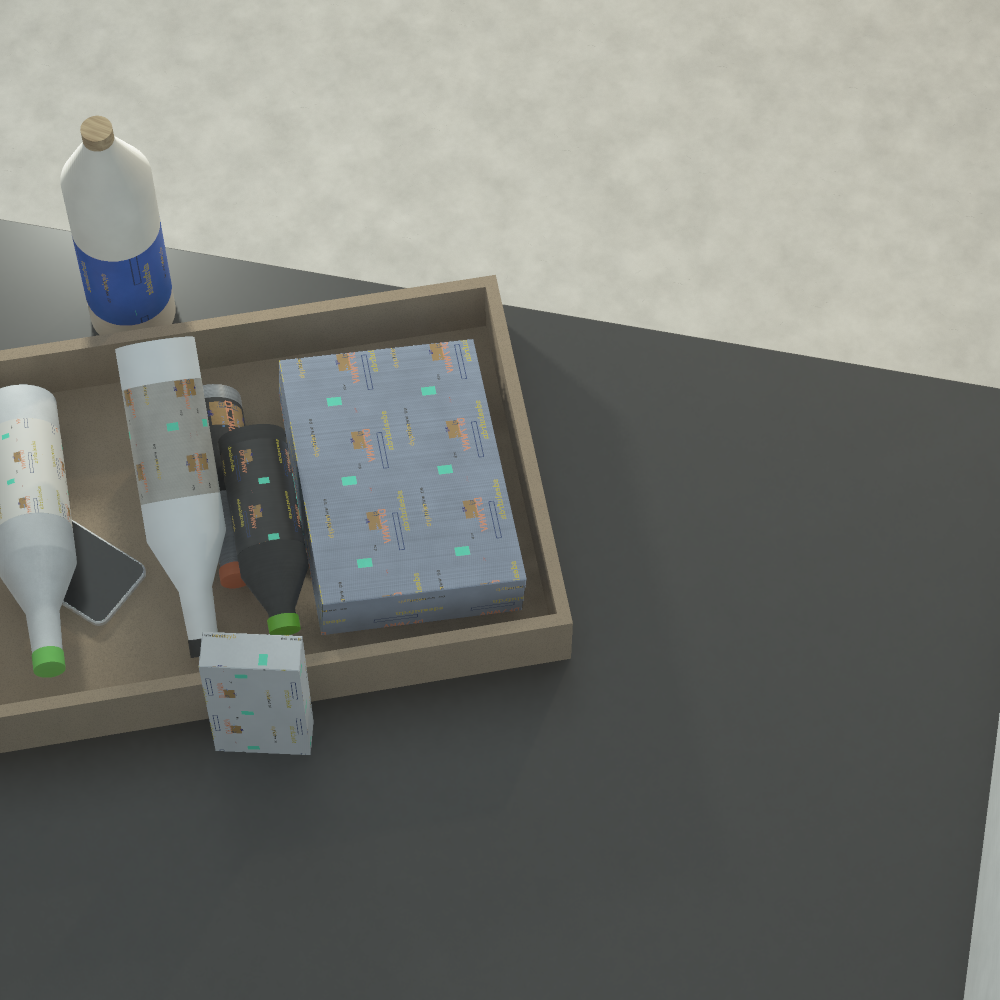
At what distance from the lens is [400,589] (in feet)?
8.755

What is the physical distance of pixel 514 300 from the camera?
3.968 metres

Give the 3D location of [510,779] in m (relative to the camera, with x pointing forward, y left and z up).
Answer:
(2.676, -0.010, -0.263)

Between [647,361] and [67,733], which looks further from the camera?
[647,361]

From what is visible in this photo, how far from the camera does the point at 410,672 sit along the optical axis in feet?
8.859

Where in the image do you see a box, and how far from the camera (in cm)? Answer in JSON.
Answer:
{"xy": [400, 487], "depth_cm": 273.1}

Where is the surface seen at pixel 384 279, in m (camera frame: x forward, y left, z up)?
(3.985, 0.162, 0.309)

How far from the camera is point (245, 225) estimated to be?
4029 millimetres

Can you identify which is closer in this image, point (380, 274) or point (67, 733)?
point (67, 733)

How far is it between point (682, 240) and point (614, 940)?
1.622 m

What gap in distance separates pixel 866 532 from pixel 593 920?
49.1 cm

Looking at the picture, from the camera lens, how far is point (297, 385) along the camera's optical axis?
2787mm

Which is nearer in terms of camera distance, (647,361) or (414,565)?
(414,565)

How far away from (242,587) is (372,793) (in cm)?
25.3

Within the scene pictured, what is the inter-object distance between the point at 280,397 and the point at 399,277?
1.174 m

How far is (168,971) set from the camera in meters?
2.582

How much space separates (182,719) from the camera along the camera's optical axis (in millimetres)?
2698

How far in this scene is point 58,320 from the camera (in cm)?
292.7
